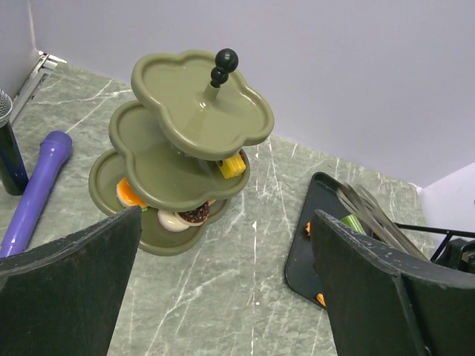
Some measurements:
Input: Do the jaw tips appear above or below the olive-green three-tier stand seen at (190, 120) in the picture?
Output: Below.
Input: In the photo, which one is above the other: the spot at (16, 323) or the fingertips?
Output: The fingertips.
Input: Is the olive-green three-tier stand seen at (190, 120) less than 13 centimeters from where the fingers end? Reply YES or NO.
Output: NO.
